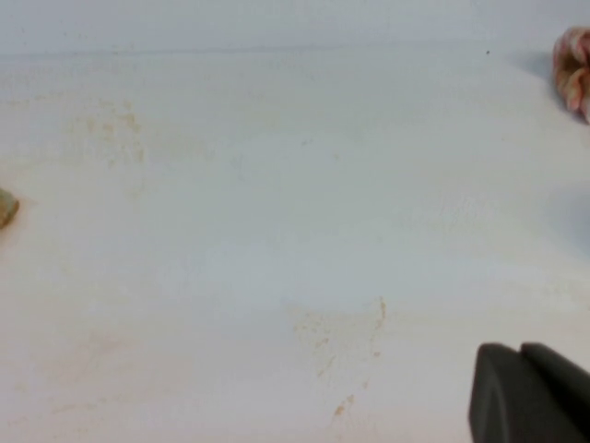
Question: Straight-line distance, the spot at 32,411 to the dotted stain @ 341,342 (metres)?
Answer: 0.131 metres

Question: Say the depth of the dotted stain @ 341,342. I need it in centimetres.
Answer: 25.1 centimetres

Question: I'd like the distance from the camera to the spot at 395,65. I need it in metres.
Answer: 0.428 metres

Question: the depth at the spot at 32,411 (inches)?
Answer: 8.9 inches

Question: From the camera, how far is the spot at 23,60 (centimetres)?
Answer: 42.4 centimetres

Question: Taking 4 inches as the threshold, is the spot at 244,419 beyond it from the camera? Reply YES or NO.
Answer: YES

